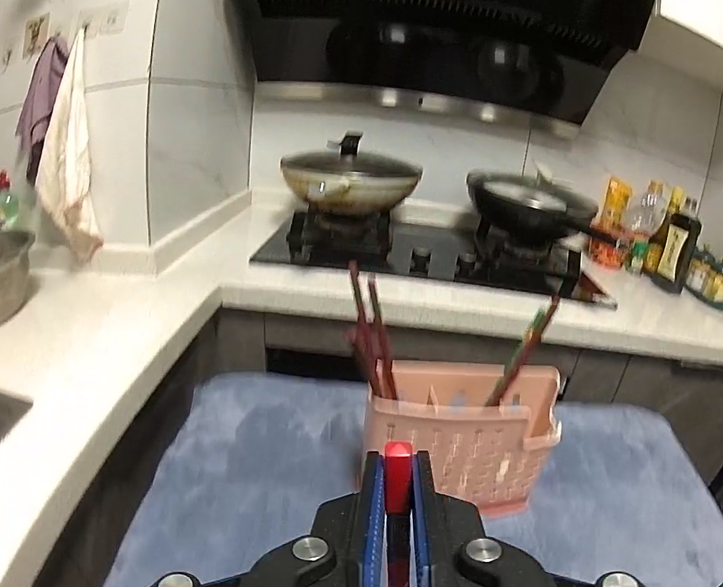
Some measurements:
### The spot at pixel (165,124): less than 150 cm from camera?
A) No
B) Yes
B

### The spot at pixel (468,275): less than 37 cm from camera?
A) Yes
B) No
B

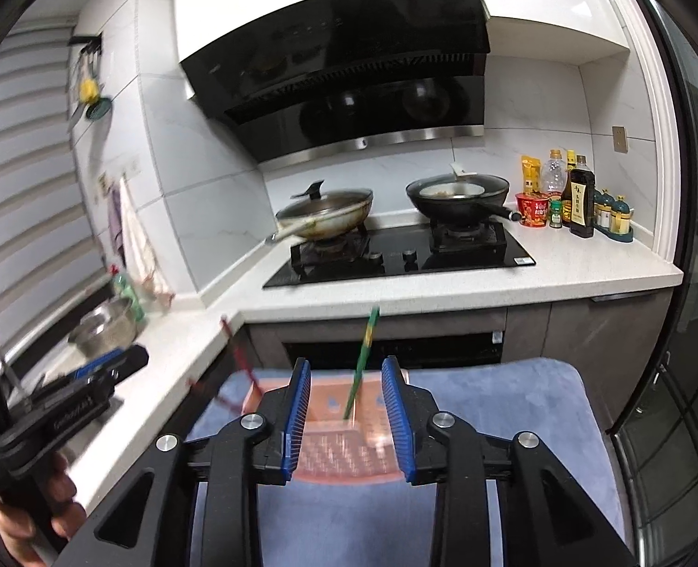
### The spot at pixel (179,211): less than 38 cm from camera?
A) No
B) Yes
A

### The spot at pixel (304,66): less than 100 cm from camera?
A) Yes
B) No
A

